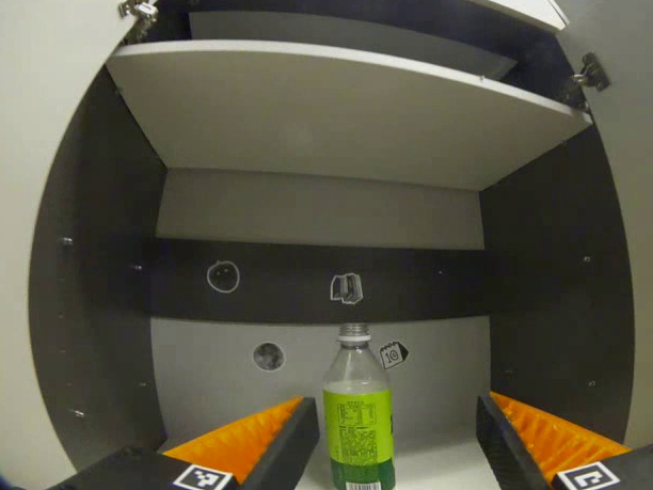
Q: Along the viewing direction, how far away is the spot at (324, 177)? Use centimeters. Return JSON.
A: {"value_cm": 48}
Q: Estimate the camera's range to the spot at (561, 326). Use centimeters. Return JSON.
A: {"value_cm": 32}
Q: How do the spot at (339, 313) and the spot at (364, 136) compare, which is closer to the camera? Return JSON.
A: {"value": "spot at (364, 136)"}
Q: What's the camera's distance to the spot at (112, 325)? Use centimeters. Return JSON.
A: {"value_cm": 30}
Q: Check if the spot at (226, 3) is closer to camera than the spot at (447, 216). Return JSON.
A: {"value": true}
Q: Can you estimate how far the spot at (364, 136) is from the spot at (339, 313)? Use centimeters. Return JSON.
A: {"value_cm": 26}
